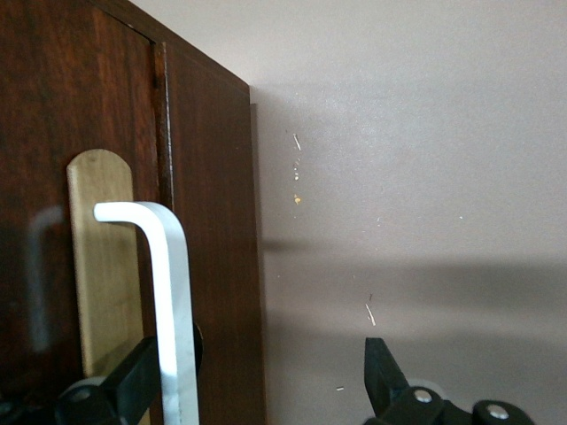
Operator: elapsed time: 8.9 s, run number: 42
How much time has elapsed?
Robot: The elapsed time is 8.9 s.
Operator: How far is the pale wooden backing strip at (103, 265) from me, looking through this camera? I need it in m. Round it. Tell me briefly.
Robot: Estimated at 0.13 meters.
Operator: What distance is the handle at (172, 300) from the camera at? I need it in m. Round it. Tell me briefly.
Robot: It's 0.12 meters away.
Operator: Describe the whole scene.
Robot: A dark brown door and its frame fill the left side, with a pale curved handle mounted on a yellowish backing plate. To the right is a plain grey wall with a few chips and scuffs. Black gripper fingers with screws reach in from the bottom edge.
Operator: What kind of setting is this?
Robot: Indoors, at a door beside a wall
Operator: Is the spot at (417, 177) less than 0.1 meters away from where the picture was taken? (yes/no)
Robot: No.
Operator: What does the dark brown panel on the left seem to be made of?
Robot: It seems to be made of wood with a dark, glossy finish.
